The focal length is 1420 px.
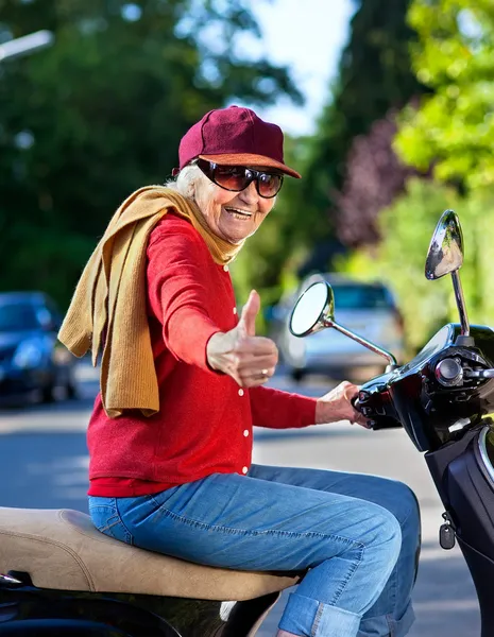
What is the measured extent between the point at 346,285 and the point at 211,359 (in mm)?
19621

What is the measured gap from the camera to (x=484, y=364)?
2971 millimetres

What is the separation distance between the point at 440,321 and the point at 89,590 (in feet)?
66.2

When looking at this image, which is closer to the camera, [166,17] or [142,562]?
[142,562]

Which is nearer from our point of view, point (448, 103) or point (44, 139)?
point (448, 103)

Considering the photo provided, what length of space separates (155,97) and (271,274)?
915 centimetres

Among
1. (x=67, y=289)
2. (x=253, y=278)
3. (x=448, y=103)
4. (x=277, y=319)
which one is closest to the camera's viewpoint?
(x=448, y=103)

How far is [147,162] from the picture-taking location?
46906mm

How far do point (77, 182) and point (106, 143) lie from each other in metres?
1.52

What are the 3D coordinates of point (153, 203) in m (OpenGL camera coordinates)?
(-0.20, 0.24, -3.01)

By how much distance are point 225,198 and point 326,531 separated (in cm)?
76

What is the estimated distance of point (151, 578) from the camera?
9.56ft

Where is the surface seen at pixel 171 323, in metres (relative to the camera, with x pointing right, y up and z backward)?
(-0.14, -0.01, -2.70)

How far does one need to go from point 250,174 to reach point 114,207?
4124 cm

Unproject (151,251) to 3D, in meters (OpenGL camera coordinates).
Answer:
(-0.20, 0.14, -2.89)

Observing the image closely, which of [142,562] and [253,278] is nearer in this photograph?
[142,562]

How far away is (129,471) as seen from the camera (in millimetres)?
2930

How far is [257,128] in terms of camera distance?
3.10 metres

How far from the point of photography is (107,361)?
2.93m

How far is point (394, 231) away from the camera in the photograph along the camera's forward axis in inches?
1104

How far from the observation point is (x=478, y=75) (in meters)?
20.0

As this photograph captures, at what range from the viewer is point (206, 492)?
115 inches

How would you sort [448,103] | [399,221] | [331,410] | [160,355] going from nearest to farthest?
1. [160,355]
2. [331,410]
3. [448,103]
4. [399,221]
